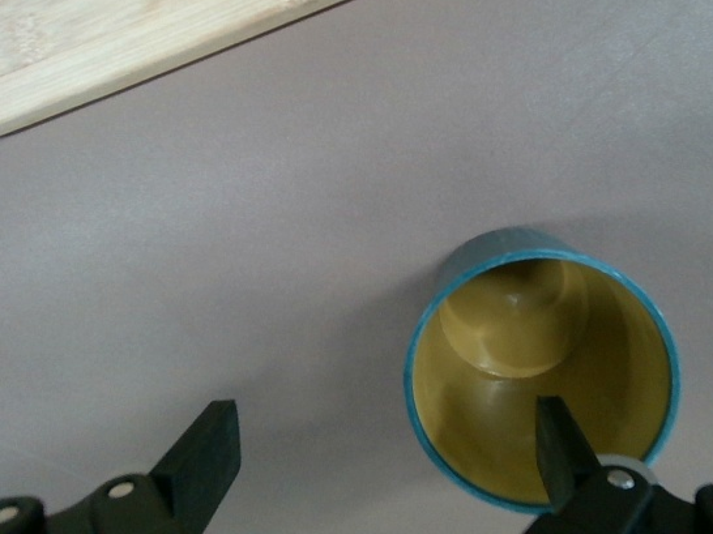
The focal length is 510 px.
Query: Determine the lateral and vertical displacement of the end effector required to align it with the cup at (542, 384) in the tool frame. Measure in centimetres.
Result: 6.7 centimeters to the right and 2.2 centimeters down
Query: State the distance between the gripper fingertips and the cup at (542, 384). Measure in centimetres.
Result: 9.5 centimeters
